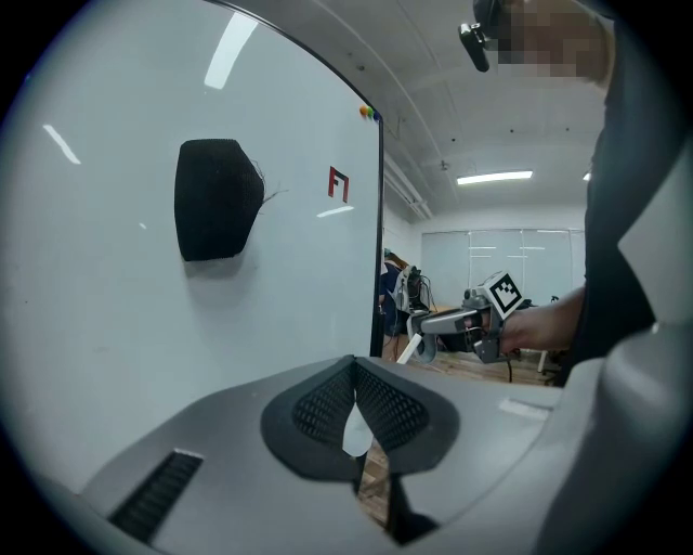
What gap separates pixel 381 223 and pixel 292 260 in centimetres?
25.3

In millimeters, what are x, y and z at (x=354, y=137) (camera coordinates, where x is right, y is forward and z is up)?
(13, 295, 307)

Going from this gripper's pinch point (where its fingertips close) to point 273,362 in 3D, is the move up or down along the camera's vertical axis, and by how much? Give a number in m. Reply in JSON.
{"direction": "down", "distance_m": 0.062}

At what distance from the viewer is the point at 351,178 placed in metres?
0.29

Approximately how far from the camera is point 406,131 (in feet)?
6.89

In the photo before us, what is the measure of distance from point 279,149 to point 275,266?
163 mm

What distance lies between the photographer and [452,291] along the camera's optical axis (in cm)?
328.8

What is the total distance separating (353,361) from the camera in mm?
98

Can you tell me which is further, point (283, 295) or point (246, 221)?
point (283, 295)

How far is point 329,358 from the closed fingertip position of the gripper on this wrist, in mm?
191

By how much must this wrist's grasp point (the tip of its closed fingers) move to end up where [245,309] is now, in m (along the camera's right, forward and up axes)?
(-0.127, 0.058, 0.016)

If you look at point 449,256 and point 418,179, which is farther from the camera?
point 449,256

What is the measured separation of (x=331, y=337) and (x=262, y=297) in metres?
0.14

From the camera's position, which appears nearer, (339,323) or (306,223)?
(306,223)

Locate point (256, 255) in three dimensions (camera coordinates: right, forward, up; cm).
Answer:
(-10.8, 17.6, 2.5)

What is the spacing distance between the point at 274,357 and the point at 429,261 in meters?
4.03

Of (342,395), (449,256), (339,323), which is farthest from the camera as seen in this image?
(449,256)

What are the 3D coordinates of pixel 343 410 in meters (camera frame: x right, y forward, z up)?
(-0.003, 0.086, -0.084)

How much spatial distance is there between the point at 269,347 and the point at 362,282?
0.21 meters

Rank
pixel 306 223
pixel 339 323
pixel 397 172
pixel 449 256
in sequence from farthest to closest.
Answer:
1. pixel 449 256
2. pixel 397 172
3. pixel 339 323
4. pixel 306 223

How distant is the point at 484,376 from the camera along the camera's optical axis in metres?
1.69

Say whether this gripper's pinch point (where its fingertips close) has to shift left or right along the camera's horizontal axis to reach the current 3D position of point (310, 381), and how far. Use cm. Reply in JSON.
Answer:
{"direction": "left", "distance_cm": 2.7}

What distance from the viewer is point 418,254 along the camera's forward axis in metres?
3.81

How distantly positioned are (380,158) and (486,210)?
4.04m

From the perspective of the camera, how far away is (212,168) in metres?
0.10

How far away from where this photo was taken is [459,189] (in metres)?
2.90

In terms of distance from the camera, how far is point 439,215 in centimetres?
350.4
